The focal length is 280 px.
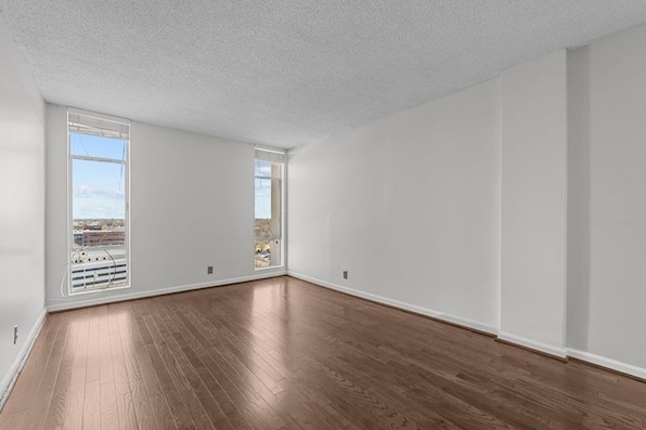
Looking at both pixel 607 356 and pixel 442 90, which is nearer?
pixel 607 356

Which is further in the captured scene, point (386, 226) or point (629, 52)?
point (386, 226)

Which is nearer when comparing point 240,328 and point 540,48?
point 540,48

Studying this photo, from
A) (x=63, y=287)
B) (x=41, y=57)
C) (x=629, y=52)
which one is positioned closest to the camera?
(x=629, y=52)

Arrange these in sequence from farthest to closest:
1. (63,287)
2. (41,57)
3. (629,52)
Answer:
(63,287)
(41,57)
(629,52)

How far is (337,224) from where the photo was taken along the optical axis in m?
4.98

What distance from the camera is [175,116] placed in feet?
14.0

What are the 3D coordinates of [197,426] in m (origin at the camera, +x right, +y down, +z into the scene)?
(-0.75, 1.27, 1.68)

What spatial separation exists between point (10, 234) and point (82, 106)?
246 centimetres

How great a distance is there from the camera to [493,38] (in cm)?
236

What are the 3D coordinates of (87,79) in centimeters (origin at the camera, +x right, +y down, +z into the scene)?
(-254, -146, 315)

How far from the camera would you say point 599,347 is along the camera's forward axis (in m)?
2.30

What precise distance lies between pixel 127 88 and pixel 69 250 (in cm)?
239

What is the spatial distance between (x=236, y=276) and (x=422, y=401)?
14.2 ft

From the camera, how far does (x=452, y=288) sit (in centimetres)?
332

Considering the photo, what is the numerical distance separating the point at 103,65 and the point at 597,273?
4.95 metres

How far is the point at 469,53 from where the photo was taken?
2581 mm

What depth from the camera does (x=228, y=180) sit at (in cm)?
543

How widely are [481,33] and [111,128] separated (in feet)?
16.1

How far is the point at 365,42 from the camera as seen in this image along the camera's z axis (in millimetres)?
2450

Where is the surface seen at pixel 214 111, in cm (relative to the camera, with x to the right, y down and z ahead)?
(-152, -146, 404)

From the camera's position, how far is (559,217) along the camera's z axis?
2465 mm

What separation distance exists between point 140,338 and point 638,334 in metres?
4.49
